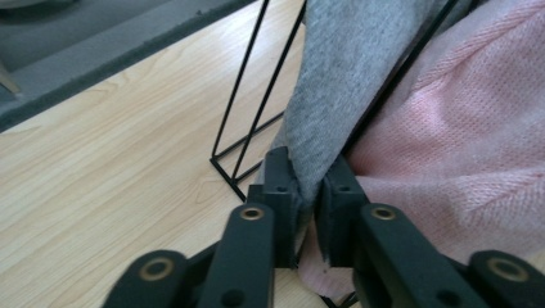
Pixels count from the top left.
[INFO] farther object (the pink cloth at x=462, y=141 | the spot at x=151, y=137): the spot at x=151, y=137
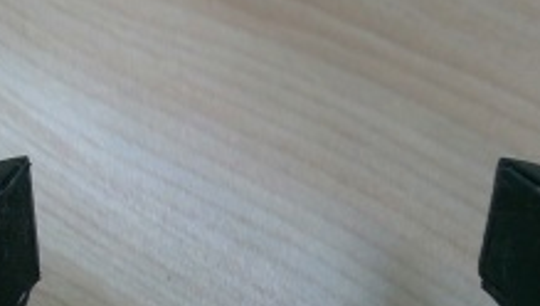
[INFO] farther object (the spot at x=287, y=72 | the spot at x=410, y=275): the spot at x=287, y=72
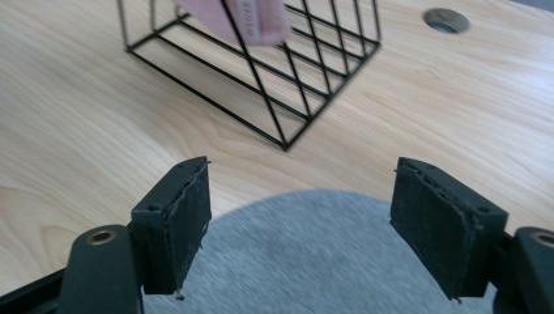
[INFO] farther object (the grey hat at x=307, y=255 | the spot at x=524, y=130): the spot at x=524, y=130
